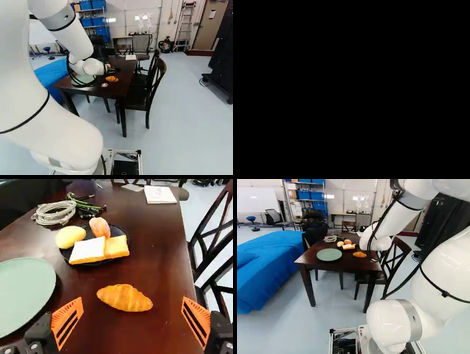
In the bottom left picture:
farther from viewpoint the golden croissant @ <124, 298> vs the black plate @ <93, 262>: the black plate
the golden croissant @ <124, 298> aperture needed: 6.5cm
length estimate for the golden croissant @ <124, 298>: 12.6cm
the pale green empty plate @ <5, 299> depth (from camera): 31.0cm
